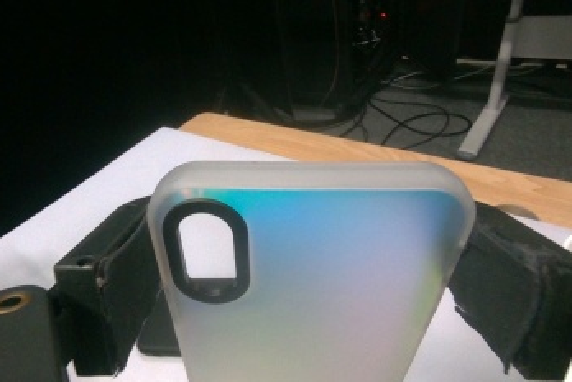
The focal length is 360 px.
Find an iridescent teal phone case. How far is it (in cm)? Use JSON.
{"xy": [303, 290], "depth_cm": 7.7}
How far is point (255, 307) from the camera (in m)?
0.08
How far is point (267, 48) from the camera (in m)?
1.47
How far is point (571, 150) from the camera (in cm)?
131.1
